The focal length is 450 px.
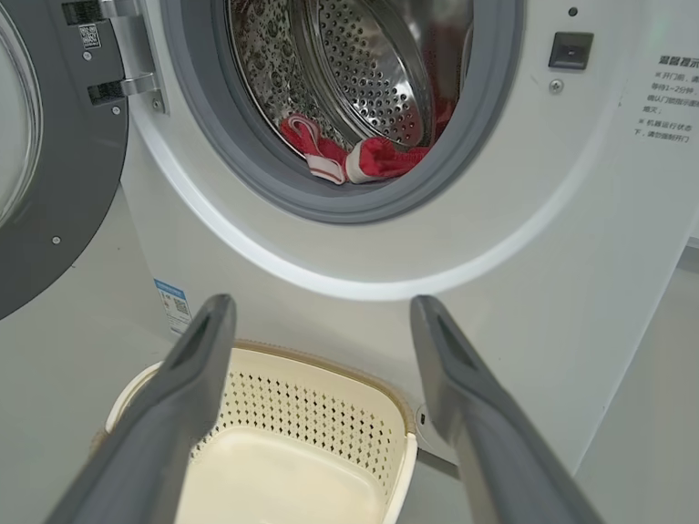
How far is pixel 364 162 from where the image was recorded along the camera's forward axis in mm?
461

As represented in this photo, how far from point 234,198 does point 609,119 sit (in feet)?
1.125

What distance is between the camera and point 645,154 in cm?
28.7

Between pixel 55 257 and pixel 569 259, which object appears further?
pixel 55 257

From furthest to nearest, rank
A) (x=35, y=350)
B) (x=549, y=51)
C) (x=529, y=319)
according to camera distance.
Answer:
1. (x=35, y=350)
2. (x=529, y=319)
3. (x=549, y=51)

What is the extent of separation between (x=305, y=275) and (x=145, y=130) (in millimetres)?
235

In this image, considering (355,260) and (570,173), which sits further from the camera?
(355,260)

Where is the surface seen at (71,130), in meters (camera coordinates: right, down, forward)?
(-0.254, -0.121, 0.400)

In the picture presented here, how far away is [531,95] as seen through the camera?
315 mm

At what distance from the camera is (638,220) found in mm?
307

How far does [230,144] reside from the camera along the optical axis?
455 mm

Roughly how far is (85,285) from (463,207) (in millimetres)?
784

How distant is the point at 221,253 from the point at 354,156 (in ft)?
0.607

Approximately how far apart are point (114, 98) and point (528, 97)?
0.363 m

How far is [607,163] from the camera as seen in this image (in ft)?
0.981

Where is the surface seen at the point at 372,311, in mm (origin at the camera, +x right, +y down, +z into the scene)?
(22, 48, 449)

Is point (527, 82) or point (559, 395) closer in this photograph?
point (527, 82)

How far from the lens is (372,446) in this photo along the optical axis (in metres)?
0.507

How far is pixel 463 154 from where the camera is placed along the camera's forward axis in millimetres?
350

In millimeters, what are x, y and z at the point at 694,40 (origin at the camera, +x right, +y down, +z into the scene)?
(177, -113, 252)

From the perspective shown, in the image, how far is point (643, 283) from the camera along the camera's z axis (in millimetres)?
324

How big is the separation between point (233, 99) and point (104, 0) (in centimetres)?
14.4

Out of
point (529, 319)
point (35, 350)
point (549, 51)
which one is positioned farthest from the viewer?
point (35, 350)
